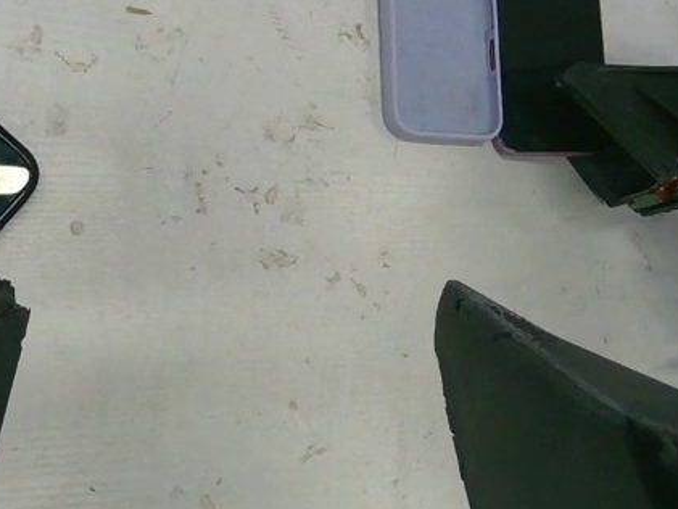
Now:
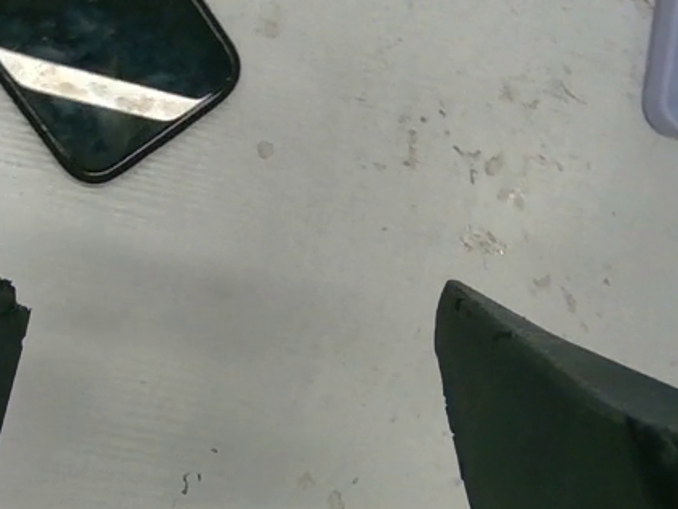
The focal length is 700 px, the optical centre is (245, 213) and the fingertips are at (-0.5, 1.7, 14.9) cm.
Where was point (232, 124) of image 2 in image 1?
[43, 214]
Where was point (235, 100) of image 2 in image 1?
[41, 193]
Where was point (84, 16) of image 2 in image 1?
out of view
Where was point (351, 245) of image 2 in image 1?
[168, 288]
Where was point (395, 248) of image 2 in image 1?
[206, 282]
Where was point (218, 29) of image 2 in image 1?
[11, 139]
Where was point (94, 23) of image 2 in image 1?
out of view
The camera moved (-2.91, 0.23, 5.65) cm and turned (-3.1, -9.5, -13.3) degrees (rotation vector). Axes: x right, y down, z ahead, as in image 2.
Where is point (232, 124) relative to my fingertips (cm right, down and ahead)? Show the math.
Match in image 1: (43, 214)
Lens distortion: small
With the camera's turn undone = (43, 214) rotated by (3.1, 9.5, 13.3) degrees = (172, 145)
Shift in x = 172 − 232 = -60 px
Pixels from centre = 172 − 245 = -73 px
Depth = (focal length × move right − pixels from centre × move ahead) / shift = (700 × (-2.91) − (-73) × 5.65) / (-60) = (-2037 − (-412.45)) / (-60) = -1624.55 / (-60) = 27.1 cm
Right of the camera = (x − centre x) × depth / focal length = (232 − 245) × 27.1 / 700 = -0.5 cm
Down from the camera = (y − centre y) × depth / focal length = (124 − 213) × 27.1 / 700 = -3.4 cm
From the fingertips = (right, down, depth) − fingertips = (-0.5, -3.4, 27.1) − (-0.5, 1.7, 14.9) = (0.0, -5.1, 12.2) cm
Between the fingers? no
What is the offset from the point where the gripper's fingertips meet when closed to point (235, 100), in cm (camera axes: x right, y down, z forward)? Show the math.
Match in image 1: (41, 193)
Lens distortion: small
With the camera's turn undone = (41, 193) rotated by (3.1, 9.5, 13.3) degrees = (175, 125)
Shift in x = 175 − 235 = -60 px
Pixels from centre = 175 − 245 = -70 px
Depth = (focal length × move right − pixels from centre × move ahead) / shift = (700 × (-2.91) − (-70) × 5.65) / (-60) = (-2037 − (-395.5)) / (-60) = -1641.5 / (-60) = 27.4 cm
Right of the camera = (x − centre x) × depth / focal length = (235 − 245) × 27.4 / 700 = -0.4 cm
Down from the camera = (y − centre y) × depth / focal length = (100 − 213) × 27.4 / 700 = -4.4 cm
From the fingertips = (right, down, depth) − fingertips = (-0.4, -4.4, 27.4) − (-0.5, 1.7, 14.9) = (0.1, -6.1, 12.5) cm
Between the fingers? no
